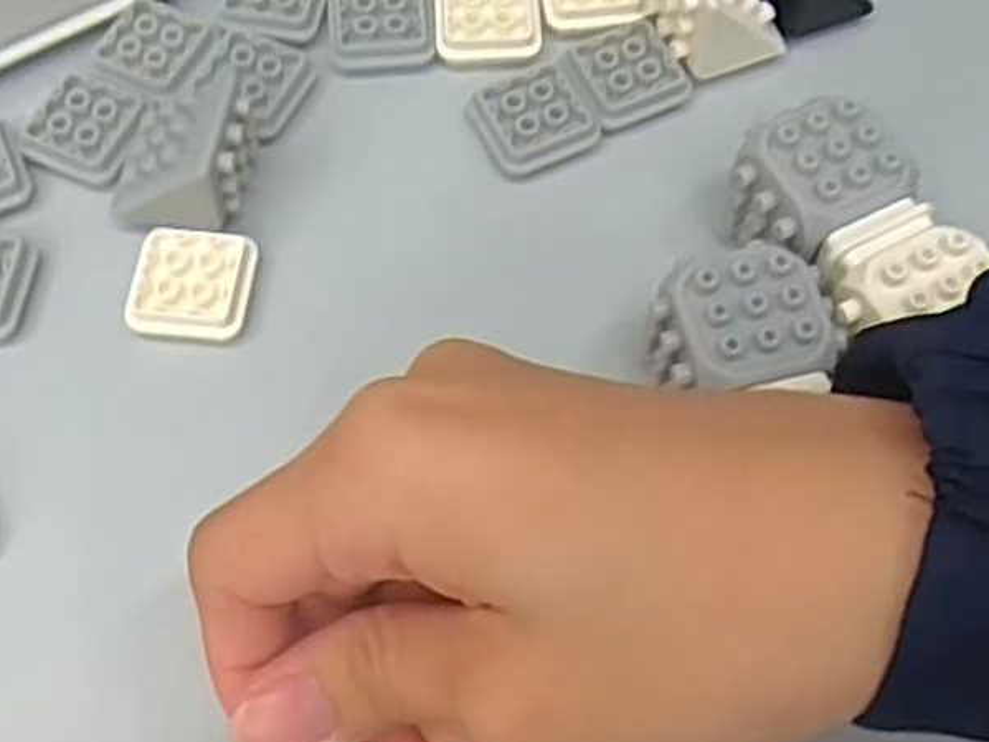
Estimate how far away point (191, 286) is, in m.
0.27
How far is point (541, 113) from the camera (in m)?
0.28
